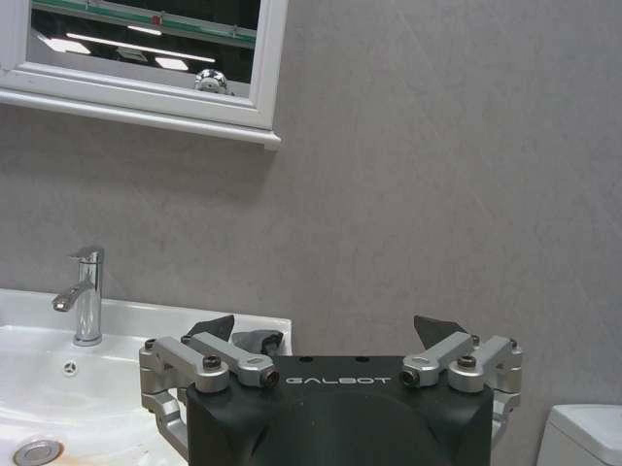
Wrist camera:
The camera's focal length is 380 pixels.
Is point 91,93 farther from the camera than point 385,165, or is it the other way around?
Point 385,165

Estimate, in the real 3D scene, the distance from point 385,165 to point 610,206. (Unit: cm)
56.6 centimetres

Find the real distance, not the image one, between point 135,407 and point 91,93. (Unit: cm)
56.4 centimetres

Quick one: depth of point 610,206? (Unit: cm)
89.4 centimetres

